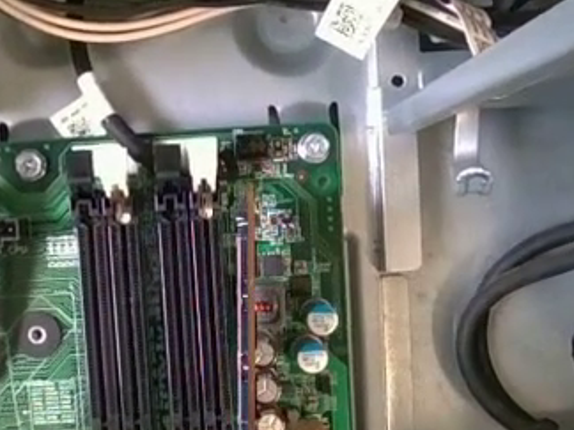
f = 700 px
* **viewer distance to the spot at pixel (367, 213):** 19 cm.
* **viewer distance to the spot at pixel (287, 82):** 19 cm.
* **viewer distance to the spot at pixel (144, 29):** 18 cm.
* **viewer distance to the spot at pixel (376, 413):** 20 cm.
* **viewer distance to the spot at pixel (399, 110):** 18 cm.
* **viewer distance to the spot at pixel (225, 91):** 19 cm.
